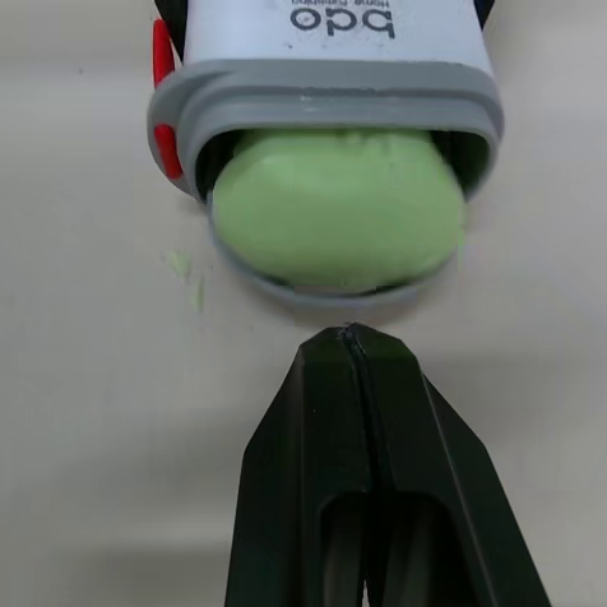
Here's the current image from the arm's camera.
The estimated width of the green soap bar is thirty-three millimetres.
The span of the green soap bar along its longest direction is fifty-one millimetres.
